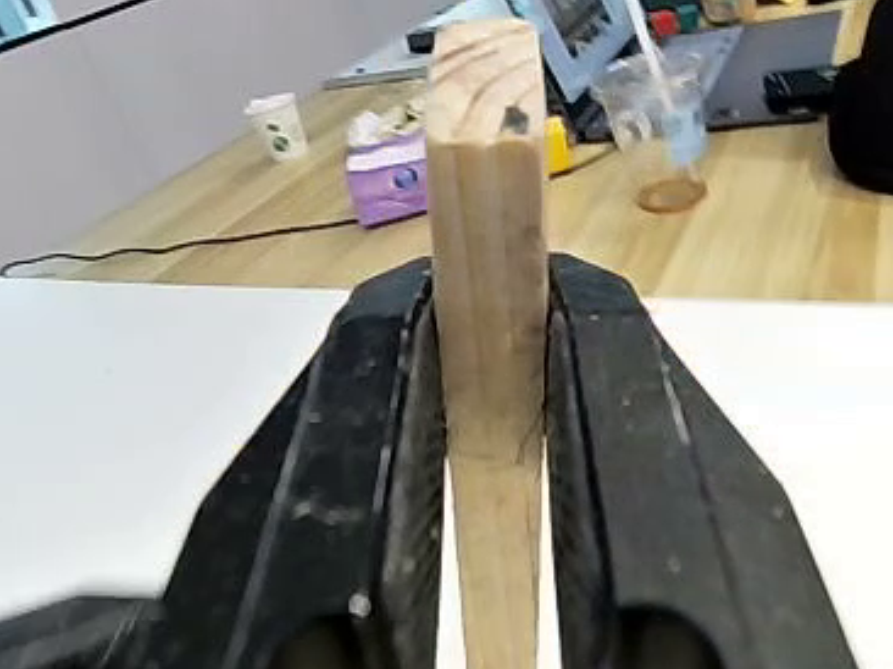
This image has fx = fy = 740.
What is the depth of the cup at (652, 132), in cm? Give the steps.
Real span ≈ 7.8 cm
Endpoints: (614, 136), (704, 129)
Apparent span = sqrt((704 - 614)^2 + (136 - 129)^2) = 90 px
Depth = focal length * real span / apparent span = 740 * 7.8 / 90 = 64.1 cm
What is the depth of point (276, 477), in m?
0.062
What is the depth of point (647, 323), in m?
0.080
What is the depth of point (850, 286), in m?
0.506
